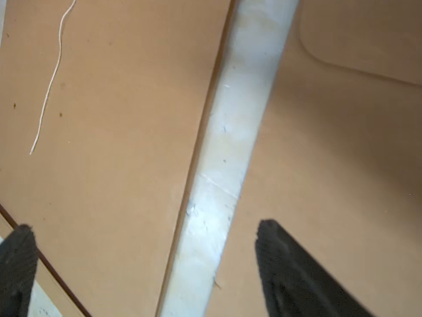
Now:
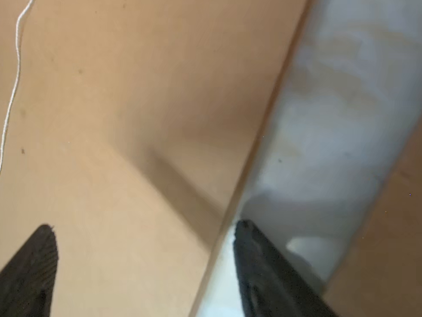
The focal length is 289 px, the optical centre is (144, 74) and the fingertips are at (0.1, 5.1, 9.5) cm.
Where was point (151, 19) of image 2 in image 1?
[158, 0]
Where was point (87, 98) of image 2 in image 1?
[115, 59]
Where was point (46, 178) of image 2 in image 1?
[81, 129]
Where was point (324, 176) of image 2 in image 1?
[255, 69]
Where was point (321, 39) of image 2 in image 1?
out of view
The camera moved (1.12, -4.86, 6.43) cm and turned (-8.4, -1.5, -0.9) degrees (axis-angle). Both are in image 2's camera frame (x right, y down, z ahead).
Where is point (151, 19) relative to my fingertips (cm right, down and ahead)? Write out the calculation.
In image 1: (158, 0)
Lens distortion: small, but non-square pixels can throw off triangulation
Estimated depth ≈ 10.8 cm
Right of the camera ≈ 0.3 cm
Down from the camera ≈ -1.9 cm
Offset = (right, down, depth) − fingertips = (0.3, -1.9, 10.8) − (0.1, 5.1, 9.5) = (0.2, -7.0, 1.3) cm
Would the fingertips close on that exact spot? no
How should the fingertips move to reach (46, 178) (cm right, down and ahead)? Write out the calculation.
In image 1: (81, 129)
Lens distortion: small
Without the rotation = (81, 129) rotated by (8.4, 1.5, 0.9) degrees = (89, 85)
Shift in y = 85 − 178 = -93 px
Pixels from centre = 85 − 74 = 11 px
Depth = (focal length × move down − pixels from centre × move ahead) / shift = (289 × (-4.86) − 11 × 6.43) / (-93) = (-1404.54 − 70.73) / (-93) = -1475.27 / (-93) = 15.9 cm
Right of the camera ≈ -5.4 cm
Down from the camera ≈ 5.3 cm
Offset = (right, down, depth) − fingertips = (-5.4, 5.3, 15.9) − (0.1, 5.1, 9.5) = (-5.5, 0.2, 6.4) cm
Would the fingertips close on that exact spot? no
